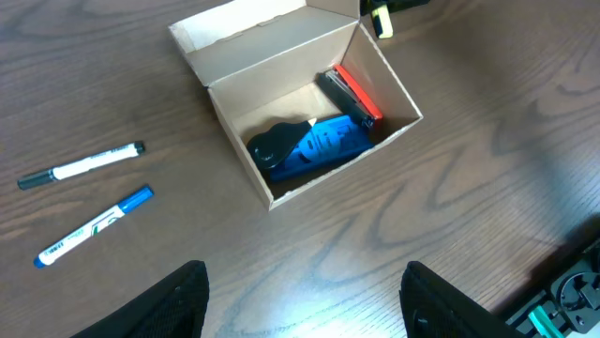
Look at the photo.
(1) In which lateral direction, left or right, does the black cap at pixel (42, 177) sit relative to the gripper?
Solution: Left for the black cap at pixel (42, 177).
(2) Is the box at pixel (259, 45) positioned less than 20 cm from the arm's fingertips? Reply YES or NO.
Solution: NO.
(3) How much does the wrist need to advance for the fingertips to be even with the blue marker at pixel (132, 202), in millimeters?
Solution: About 231 mm.
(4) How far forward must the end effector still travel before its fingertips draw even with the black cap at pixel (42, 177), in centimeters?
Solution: Estimated 23.8 cm.
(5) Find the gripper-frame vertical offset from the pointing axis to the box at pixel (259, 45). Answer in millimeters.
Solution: The up/down move of the end effector in its own frame that lines it up with the box at pixel (259, 45) is 45 mm up.
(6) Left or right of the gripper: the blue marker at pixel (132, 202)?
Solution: Should be left.
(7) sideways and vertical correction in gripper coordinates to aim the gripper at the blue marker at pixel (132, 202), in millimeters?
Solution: You'd move 199 mm to the left and 119 mm down.
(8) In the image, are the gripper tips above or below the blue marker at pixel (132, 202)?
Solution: In the image, the gripper tips are below the blue marker at pixel (132, 202).
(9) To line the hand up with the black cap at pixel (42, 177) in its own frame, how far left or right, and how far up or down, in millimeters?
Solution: In gripper coordinates, pointing the fingers straight at the black cap at pixel (42, 177) calls for a shift of 301 mm to the left and 91 mm down.
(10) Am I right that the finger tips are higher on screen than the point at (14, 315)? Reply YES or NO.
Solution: YES.
